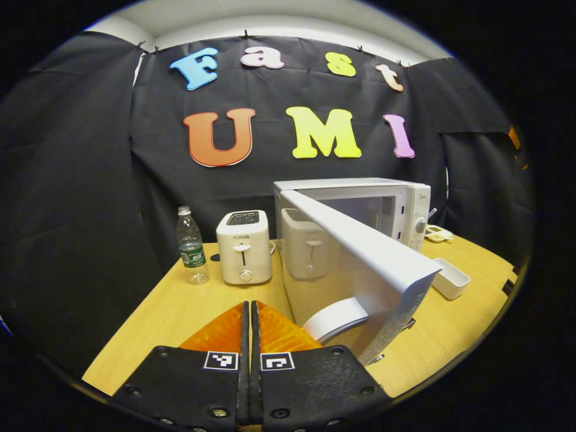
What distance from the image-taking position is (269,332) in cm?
9.2

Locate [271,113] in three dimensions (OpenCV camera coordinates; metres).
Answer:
(-0.053, -0.515, 0.734)

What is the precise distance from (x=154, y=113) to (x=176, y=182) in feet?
1.256

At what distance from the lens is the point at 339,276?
136 mm

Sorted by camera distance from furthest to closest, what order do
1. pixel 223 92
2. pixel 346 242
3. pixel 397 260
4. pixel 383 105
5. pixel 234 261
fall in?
pixel 383 105, pixel 223 92, pixel 234 261, pixel 346 242, pixel 397 260

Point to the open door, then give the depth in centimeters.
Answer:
(365, 252), 10.7 centimeters

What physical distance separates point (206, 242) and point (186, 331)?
55.2 cm

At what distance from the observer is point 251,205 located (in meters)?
0.789

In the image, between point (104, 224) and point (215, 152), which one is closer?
point (104, 224)

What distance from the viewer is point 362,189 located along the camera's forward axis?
0.407 metres

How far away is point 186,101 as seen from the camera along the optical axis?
613 mm

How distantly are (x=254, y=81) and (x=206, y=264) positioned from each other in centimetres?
89.1

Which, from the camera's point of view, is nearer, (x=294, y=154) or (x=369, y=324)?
(x=369, y=324)

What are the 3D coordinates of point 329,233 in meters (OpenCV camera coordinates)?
(0.033, 0.015, 0.152)

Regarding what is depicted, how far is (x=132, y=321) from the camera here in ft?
0.736

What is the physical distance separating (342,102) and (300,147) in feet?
1.274

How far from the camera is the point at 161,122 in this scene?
588 mm

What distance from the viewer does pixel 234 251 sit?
39.4 centimetres
